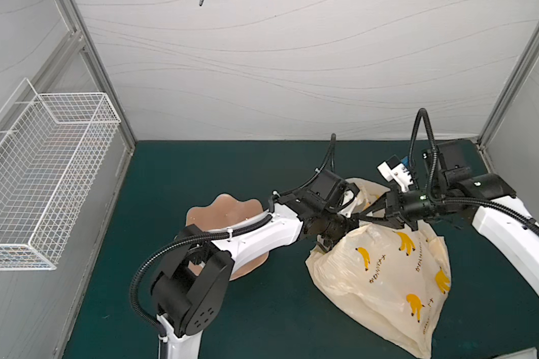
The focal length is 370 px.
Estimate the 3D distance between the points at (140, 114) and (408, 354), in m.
1.015
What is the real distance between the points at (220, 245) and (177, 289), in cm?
8.2
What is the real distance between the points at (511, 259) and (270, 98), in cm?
80.1
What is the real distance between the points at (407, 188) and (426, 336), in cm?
33.4
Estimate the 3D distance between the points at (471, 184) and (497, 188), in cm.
3.8
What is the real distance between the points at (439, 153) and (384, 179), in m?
0.153
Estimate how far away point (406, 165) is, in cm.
75.1
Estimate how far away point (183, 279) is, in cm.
51.9
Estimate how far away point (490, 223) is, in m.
0.542
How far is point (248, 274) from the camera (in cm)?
88.5
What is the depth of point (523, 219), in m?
0.517
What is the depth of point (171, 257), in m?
0.518
